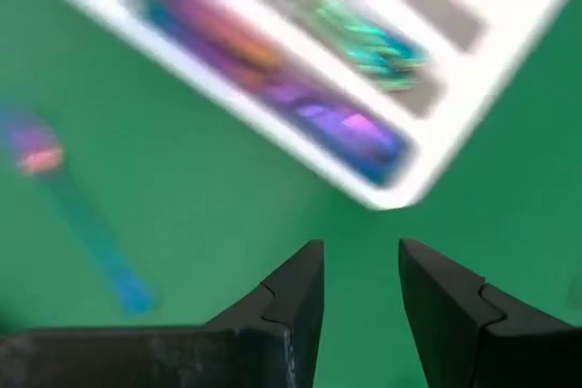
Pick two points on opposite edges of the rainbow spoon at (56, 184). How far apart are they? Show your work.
Actual size: about 19.7 cm
Edge pixels: (10, 107), (134, 313)
Size in pixels = sqrt((134 - 10)^2 + (313 - 107)^2) = 240 px
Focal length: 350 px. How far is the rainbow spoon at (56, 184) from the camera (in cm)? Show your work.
Depth = focal length * actual size / size in pixels = 350 * 19.7 / 240 = 28.7 cm
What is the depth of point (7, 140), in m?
0.28
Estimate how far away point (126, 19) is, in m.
0.24
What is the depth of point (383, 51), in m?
0.28
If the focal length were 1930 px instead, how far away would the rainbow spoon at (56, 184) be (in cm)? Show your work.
Depth = focal length * actual size / size in pixels = 1930 * 19.7 / 240 = 158.4 cm
